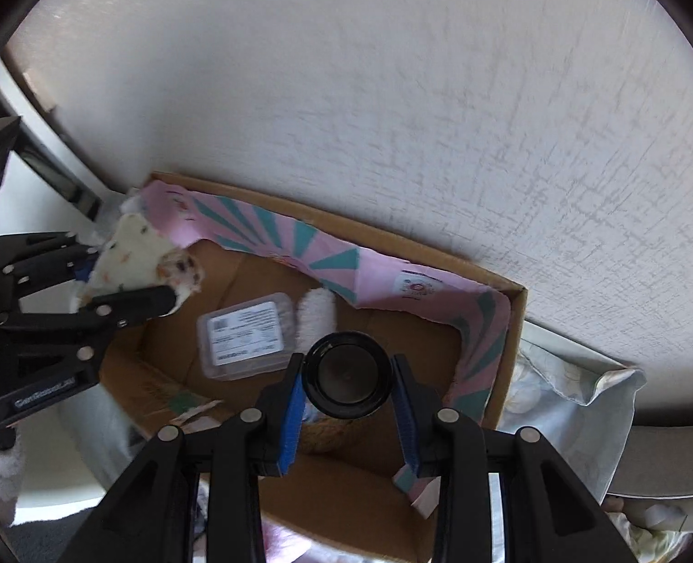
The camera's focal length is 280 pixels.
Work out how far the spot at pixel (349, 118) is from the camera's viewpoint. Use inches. 3.9 inches.
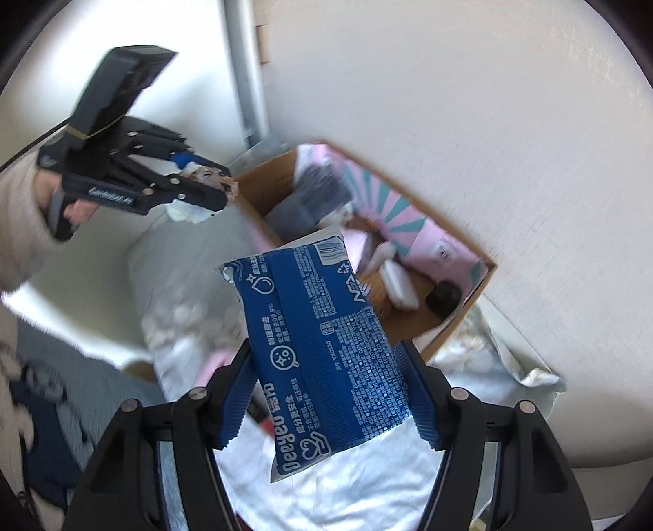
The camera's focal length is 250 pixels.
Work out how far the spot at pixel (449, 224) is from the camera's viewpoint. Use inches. 10.9 inches.
